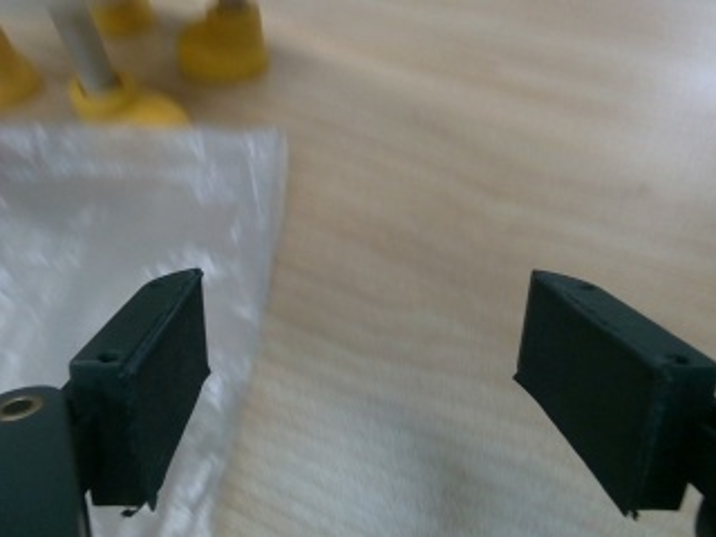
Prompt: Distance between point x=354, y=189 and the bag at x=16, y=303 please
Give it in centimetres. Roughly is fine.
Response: 12 centimetres

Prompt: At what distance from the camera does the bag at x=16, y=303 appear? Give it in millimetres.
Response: 143 millimetres

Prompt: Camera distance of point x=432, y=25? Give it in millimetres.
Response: 256 millimetres

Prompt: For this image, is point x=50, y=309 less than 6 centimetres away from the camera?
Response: no

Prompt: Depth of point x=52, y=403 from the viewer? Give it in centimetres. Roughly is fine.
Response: 6 centimetres

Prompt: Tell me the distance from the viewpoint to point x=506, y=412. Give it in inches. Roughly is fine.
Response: 5 inches

